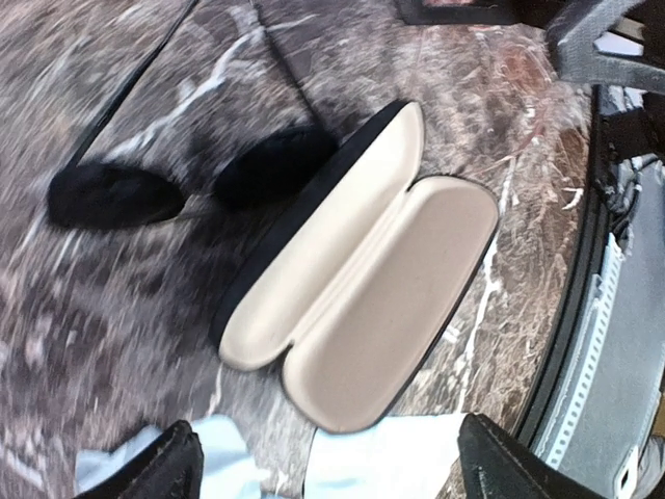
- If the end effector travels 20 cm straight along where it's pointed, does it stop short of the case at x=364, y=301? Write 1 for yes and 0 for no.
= 0
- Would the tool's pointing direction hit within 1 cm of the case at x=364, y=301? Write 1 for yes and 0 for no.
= 0
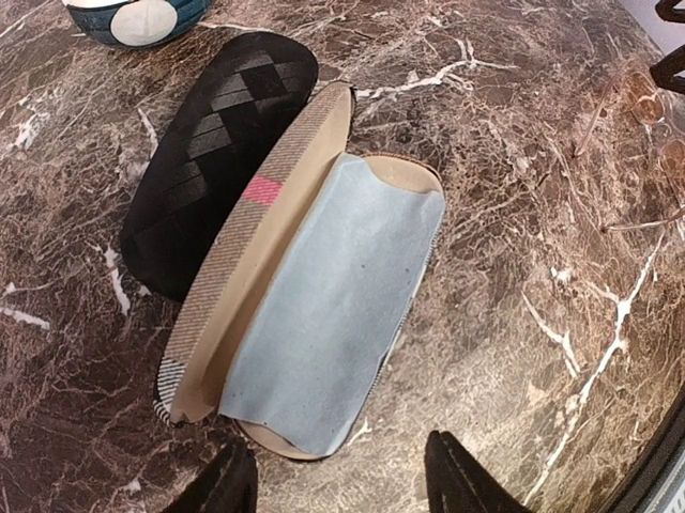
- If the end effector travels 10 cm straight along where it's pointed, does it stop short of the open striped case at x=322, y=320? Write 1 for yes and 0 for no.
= 0
